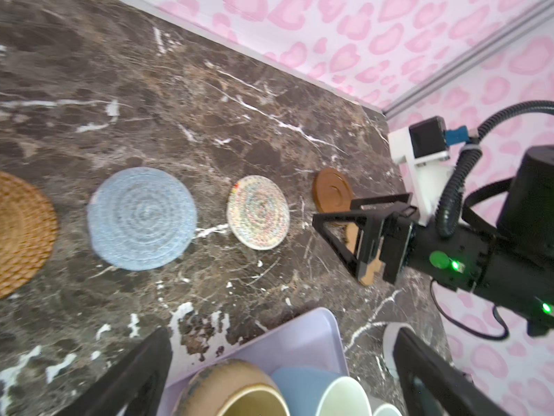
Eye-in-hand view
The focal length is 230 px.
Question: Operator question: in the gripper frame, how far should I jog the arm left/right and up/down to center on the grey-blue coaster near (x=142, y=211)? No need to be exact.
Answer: 0.15 m to the left, then 0.03 m down

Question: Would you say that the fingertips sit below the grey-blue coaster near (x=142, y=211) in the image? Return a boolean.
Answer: true

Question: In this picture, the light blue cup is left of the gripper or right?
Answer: right

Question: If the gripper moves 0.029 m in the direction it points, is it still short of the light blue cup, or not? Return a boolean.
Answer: true

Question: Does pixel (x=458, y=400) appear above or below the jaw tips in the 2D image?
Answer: below

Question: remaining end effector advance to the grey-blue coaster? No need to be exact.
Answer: 0.17 m

